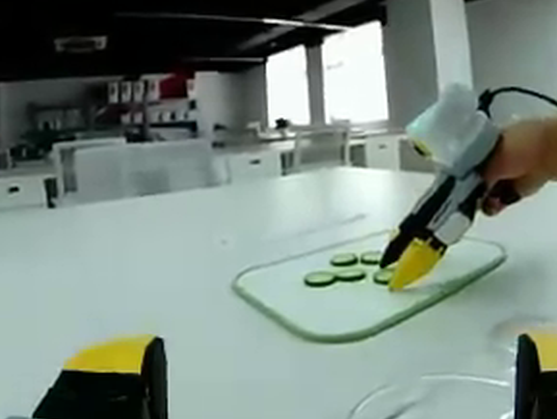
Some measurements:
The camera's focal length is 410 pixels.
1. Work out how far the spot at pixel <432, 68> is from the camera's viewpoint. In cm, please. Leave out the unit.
421.3
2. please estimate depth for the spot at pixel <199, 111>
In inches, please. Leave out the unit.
228.5
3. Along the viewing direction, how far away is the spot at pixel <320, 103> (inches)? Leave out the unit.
230.5
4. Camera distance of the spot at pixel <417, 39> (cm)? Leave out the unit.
431.6
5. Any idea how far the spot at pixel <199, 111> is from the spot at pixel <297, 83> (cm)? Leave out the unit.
150.5
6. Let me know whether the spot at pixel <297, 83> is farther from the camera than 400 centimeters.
Yes
